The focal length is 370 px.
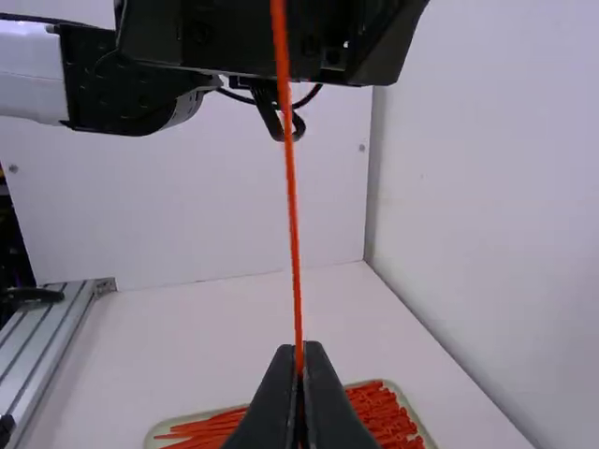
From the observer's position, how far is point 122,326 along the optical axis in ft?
2.371

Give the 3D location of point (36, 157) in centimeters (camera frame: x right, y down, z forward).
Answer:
(-51.4, -13.9, 70.8)

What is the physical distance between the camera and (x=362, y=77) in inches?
5.05

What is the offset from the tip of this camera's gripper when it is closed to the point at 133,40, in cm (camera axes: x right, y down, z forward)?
(-5.0, -9.0, 1.2)

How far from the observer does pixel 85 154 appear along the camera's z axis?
2.384ft

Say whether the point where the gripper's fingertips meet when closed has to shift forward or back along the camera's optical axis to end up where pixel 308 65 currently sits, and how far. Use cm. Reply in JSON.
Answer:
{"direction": "forward", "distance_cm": 4.8}

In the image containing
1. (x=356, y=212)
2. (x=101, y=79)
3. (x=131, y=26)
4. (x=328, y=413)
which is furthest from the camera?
(x=356, y=212)

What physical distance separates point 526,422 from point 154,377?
1.874ft

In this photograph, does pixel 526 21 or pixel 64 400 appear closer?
pixel 526 21

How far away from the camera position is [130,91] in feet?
0.670

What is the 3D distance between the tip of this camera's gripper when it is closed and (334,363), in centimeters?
57.5

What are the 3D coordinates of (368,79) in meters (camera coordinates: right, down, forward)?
(0.024, -0.053, 0.130)

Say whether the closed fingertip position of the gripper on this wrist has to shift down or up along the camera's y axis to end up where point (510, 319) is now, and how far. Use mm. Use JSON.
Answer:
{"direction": "down", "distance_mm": 99}

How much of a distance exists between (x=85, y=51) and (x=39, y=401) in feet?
1.839

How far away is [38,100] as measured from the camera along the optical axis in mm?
208

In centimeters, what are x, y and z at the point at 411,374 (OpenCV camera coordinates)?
(18.4, 24.3, 60.9)

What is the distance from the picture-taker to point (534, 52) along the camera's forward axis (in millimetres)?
461

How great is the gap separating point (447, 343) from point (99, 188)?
0.760m

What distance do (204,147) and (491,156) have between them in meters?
0.546

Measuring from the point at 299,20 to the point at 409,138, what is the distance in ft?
2.175

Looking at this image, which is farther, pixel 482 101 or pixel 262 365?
pixel 262 365

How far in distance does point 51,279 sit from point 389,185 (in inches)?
31.13

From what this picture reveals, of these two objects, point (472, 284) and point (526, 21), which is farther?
point (472, 284)

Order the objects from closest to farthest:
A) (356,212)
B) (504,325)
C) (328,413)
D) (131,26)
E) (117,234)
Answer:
(328,413) < (131,26) < (504,325) < (117,234) < (356,212)

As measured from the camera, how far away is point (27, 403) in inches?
20.33

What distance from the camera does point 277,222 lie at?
2.893ft

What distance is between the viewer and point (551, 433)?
1.591 feet
